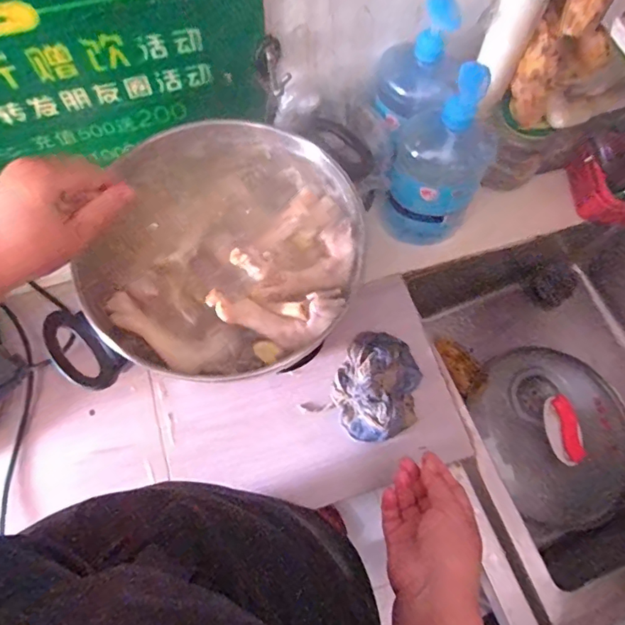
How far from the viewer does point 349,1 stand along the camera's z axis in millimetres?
564

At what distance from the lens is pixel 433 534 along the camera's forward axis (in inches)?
15.92

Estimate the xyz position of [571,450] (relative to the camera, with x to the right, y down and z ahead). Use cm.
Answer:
(44.7, 23.9, 84.3)

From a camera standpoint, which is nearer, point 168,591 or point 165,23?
point 168,591

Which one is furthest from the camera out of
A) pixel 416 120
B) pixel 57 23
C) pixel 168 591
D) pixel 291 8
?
pixel 416 120

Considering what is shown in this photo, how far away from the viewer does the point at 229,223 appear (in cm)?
58.7

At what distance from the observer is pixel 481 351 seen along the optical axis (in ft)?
3.32

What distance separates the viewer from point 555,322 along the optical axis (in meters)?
0.96

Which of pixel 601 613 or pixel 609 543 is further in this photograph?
pixel 609 543

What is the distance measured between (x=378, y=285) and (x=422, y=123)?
23.1 centimetres

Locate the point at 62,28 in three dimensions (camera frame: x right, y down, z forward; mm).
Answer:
(-256, -292, 502)

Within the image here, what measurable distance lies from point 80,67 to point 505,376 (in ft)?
2.90

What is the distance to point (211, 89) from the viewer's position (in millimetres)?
618

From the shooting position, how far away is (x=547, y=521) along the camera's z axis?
868mm

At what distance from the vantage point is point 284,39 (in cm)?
58.5

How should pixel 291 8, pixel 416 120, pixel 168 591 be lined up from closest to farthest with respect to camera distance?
pixel 168 591, pixel 291 8, pixel 416 120

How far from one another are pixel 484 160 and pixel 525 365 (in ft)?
1.73

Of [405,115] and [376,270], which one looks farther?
[376,270]

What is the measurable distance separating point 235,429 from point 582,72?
2.079 ft

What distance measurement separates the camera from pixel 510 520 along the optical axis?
63.2cm

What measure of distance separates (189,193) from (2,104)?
0.749ft

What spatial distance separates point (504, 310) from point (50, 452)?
2.747 feet

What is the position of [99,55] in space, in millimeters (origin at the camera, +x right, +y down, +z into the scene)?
(-236, -285, 542)
